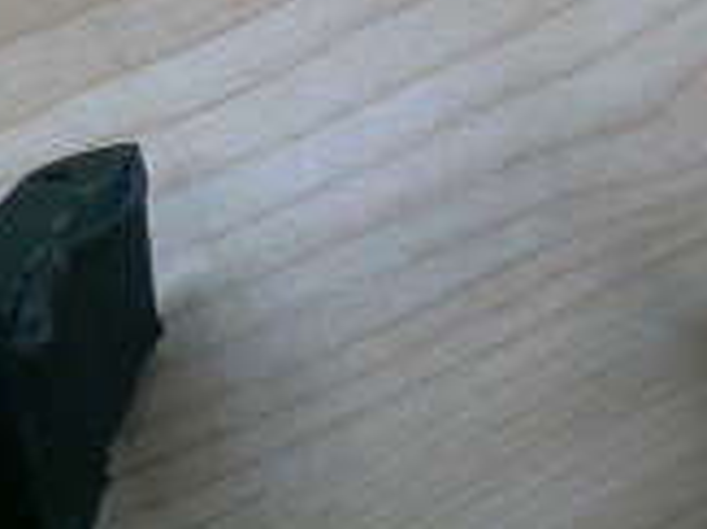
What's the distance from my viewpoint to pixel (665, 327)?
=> 4.1 in
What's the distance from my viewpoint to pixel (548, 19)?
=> 4.8 in
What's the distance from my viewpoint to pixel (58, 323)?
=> 2.9 in
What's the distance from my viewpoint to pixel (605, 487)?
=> 3.8 in
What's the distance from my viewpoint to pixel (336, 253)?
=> 4.3 in
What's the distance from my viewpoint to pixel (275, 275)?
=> 4.3 in
